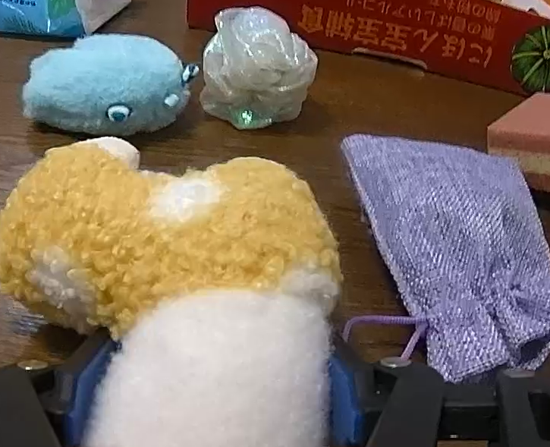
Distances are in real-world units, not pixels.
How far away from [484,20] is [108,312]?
0.372m

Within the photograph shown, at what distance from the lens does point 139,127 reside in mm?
275

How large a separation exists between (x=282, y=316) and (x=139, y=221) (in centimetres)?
4.2

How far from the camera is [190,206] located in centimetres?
13.7

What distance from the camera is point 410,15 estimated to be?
0.397 meters

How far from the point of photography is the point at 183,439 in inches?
3.95

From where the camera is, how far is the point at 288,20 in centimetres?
41.0

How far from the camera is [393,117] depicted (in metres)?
0.350

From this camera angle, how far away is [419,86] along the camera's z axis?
1.307 ft

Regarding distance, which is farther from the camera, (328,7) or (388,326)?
(328,7)

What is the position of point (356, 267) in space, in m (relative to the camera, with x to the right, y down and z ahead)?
(0.034, 0.018, 0.232)

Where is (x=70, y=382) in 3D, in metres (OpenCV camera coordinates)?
(-0.039, 0.031, 0.103)

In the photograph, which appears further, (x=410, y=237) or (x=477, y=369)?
(x=410, y=237)

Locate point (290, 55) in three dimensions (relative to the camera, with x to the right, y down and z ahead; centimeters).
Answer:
(0.9, -8.6, 28.3)

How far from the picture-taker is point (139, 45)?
0.285 m

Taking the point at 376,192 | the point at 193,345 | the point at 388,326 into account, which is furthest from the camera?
the point at 376,192

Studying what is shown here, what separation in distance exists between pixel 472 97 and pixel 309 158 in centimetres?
18.2

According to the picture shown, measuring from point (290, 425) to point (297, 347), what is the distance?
0.018m

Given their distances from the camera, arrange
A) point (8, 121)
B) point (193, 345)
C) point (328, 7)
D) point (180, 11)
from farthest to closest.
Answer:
1. point (180, 11)
2. point (328, 7)
3. point (8, 121)
4. point (193, 345)

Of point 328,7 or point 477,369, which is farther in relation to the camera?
point 328,7

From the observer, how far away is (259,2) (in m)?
0.404

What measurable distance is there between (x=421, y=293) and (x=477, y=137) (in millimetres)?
189

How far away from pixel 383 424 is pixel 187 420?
0.128 feet
